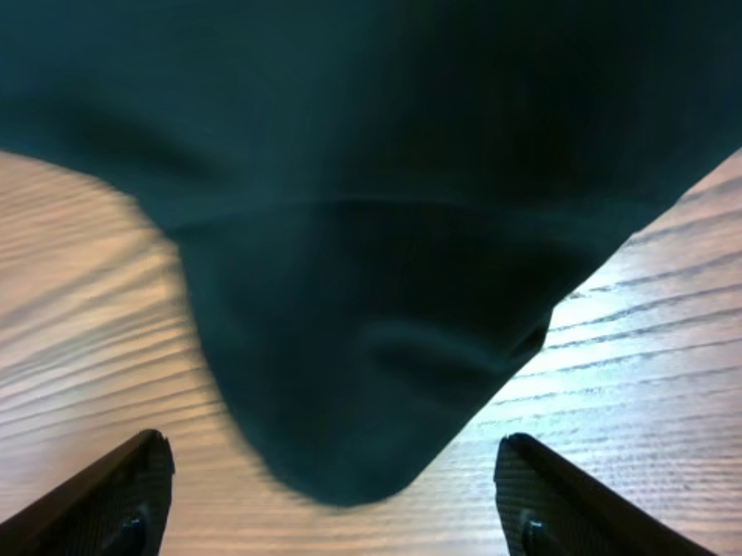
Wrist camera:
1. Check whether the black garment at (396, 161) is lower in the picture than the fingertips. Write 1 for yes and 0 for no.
0
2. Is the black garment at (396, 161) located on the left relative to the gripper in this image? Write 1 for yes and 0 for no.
0
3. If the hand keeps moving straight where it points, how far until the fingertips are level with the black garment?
7.5 cm
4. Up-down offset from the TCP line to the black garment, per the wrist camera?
Up 4.1 cm
